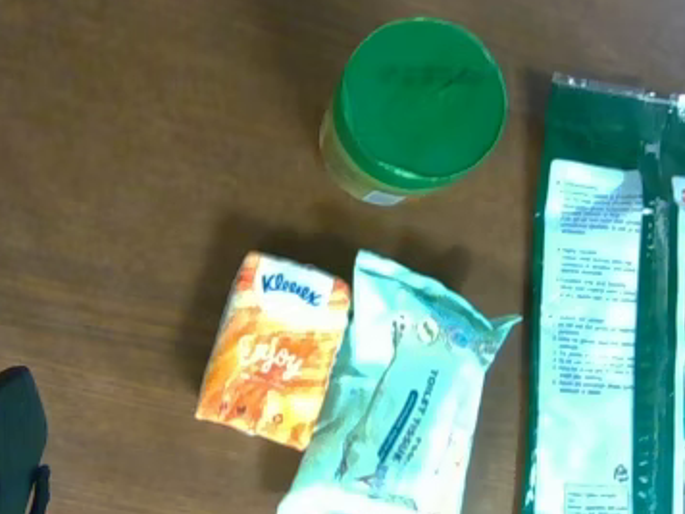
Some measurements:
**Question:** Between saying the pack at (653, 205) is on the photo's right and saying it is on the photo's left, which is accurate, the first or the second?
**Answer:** The first

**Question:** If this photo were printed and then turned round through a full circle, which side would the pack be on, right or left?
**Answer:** Right

